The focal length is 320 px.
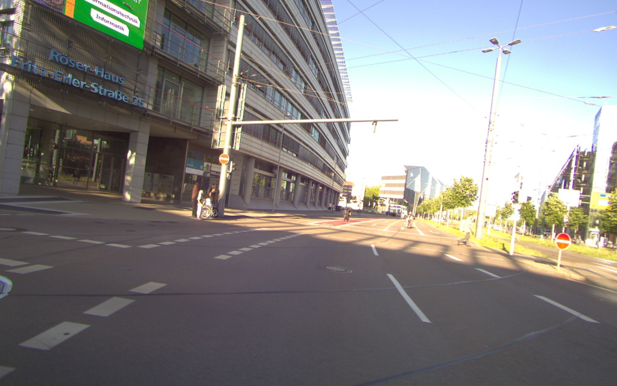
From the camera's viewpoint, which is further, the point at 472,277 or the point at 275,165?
the point at 275,165

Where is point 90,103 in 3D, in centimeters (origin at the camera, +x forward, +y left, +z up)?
(1566, 1081, 465)

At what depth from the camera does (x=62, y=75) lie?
1341 cm

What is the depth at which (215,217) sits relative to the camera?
1662 cm

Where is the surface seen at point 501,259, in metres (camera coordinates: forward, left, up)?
(13.15, -7.95, -2.31)

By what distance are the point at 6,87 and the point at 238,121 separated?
10142mm

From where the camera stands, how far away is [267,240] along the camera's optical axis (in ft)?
32.2

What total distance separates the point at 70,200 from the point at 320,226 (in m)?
12.1

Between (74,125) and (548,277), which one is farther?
(74,125)

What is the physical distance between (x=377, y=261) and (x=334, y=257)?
49.8 inches

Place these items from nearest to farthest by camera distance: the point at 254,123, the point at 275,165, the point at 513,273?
1. the point at 513,273
2. the point at 254,123
3. the point at 275,165

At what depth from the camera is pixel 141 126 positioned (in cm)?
1772

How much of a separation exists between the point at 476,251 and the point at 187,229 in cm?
1318

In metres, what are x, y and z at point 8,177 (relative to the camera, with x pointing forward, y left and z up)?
(13.51, 12.83, 0.98)

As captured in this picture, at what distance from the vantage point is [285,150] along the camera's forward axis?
31.0 meters

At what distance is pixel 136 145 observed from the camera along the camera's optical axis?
17646 mm

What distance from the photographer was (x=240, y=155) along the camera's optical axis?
2615 cm

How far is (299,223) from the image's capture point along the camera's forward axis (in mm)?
19141

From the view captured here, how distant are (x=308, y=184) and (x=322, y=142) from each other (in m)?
6.27

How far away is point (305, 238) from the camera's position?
11.9m

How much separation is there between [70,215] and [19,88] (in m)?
7.84

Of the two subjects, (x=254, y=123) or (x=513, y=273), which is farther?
(x=254, y=123)

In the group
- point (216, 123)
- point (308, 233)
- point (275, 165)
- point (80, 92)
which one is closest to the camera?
point (308, 233)
